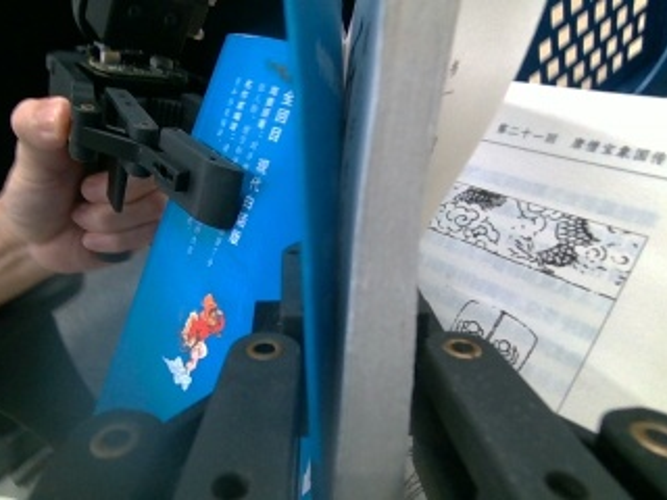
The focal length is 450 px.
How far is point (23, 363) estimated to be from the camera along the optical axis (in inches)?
15.61

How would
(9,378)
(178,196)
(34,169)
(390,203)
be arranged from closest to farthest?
1. (390,203)
2. (178,196)
3. (34,169)
4. (9,378)

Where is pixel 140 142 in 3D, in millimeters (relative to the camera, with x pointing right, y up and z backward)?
(-72, 40, -163)

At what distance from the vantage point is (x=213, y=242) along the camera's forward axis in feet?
0.55

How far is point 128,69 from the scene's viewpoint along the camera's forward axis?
207 mm

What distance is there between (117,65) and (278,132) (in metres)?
0.11

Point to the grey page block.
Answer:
(382, 209)

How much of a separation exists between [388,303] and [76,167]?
21.4cm

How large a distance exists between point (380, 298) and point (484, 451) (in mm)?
23

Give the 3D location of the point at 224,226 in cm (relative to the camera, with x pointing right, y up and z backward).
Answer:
(-3.9, 0.9, -15.9)

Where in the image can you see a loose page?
(561, 240)

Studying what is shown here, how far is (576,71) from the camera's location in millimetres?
351

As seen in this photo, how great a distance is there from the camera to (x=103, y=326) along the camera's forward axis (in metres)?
1.57

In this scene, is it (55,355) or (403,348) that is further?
(55,355)

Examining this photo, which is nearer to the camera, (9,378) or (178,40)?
(178,40)

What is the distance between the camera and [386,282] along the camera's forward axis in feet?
0.22

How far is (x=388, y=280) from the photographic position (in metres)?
0.07

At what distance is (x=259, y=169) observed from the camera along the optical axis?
0.16 metres
